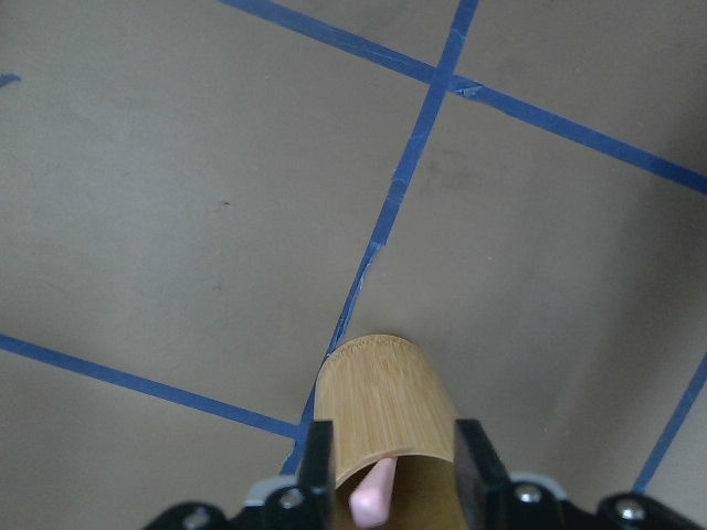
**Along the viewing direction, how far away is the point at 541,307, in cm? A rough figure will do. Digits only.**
33

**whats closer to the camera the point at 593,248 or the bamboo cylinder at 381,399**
bamboo cylinder at 381,399

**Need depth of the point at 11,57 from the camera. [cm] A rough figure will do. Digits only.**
28

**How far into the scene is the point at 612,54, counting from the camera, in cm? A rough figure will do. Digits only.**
29

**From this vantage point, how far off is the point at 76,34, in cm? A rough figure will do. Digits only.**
28

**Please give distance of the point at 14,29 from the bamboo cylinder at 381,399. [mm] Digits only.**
278

